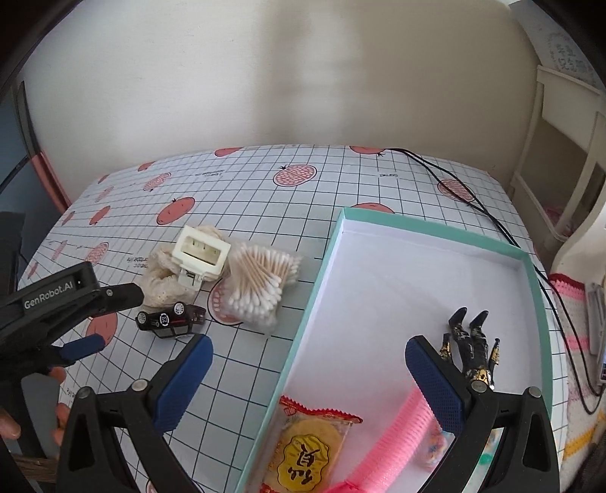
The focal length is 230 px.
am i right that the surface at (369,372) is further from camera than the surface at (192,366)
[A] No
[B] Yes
B
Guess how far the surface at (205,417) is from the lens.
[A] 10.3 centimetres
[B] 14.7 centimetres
B
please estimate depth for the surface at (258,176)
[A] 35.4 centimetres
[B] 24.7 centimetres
A
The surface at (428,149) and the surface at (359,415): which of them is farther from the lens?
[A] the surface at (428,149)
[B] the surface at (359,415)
A
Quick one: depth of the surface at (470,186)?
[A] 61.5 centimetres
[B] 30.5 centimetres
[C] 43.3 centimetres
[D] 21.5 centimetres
B
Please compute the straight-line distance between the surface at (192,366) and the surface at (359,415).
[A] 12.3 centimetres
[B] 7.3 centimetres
A
